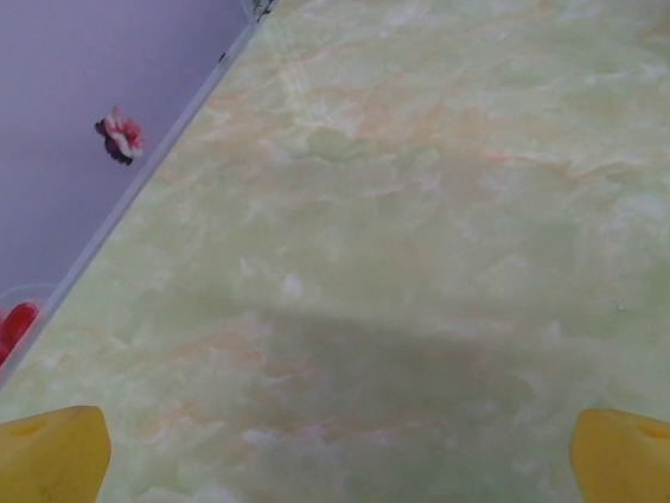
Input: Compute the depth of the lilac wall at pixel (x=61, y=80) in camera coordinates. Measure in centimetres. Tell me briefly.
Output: Close to 31.2 cm.
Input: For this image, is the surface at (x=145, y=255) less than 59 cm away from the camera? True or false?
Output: true
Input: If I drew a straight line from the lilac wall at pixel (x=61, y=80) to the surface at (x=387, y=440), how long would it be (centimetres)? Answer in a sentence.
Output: It comes to 31.0 cm.
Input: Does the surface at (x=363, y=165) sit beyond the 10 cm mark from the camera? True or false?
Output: true
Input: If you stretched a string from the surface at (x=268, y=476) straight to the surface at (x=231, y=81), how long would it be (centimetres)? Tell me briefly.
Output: Looks like 28.1 cm.
